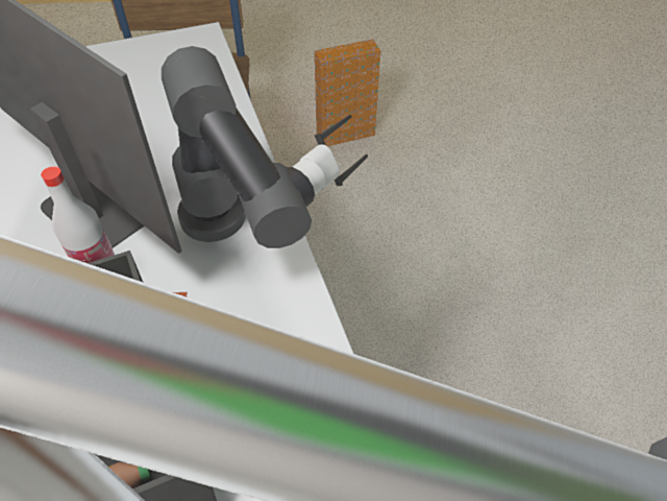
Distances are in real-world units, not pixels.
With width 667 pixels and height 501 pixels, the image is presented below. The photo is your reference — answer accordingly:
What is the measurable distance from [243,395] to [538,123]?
8.714ft

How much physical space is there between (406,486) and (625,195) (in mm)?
2428

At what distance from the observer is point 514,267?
2.165 meters

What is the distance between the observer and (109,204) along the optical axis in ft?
4.339

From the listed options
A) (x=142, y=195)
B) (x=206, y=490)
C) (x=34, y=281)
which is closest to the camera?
(x=34, y=281)

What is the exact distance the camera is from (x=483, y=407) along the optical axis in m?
0.280

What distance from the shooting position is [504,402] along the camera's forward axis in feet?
6.064

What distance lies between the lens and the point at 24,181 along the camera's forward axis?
1380 millimetres

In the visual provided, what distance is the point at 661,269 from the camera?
2160mm

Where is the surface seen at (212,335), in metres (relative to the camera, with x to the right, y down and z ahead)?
(-0.049, 0.034, 0.245)

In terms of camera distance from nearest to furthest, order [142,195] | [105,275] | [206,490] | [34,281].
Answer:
[34,281] < [105,275] < [206,490] < [142,195]

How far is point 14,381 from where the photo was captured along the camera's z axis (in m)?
0.221

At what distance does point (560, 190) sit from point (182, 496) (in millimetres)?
2014

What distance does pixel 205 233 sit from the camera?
124.3 centimetres

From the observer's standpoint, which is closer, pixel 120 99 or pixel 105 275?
pixel 105 275

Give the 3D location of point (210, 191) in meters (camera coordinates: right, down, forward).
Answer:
(-0.237, -0.113, 1.171)

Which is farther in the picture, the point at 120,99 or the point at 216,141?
the point at 216,141

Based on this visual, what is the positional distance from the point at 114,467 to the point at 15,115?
2.642 feet

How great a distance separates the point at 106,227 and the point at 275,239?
41.5 centimetres

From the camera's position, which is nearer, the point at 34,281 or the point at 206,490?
the point at 34,281

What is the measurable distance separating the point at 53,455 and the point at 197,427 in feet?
0.661

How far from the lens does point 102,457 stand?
3.231 ft

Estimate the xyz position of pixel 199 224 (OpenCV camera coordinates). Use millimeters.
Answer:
(-275, -52, 1253)
